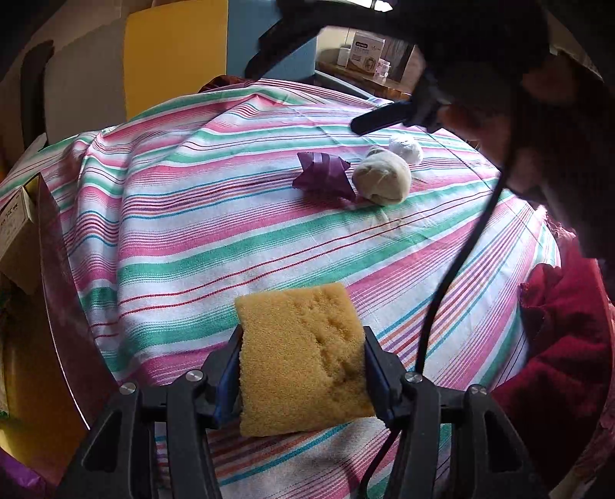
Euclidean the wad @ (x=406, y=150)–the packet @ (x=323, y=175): 6.5 inches.
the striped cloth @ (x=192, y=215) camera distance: 6.6 inches.
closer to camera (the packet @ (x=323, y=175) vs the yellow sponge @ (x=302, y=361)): The yellow sponge.
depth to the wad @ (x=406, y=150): 10.6 inches.
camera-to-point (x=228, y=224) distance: 6.6 inches.
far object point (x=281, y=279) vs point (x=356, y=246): Point (x=356, y=246).
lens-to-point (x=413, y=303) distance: 6.2 inches.
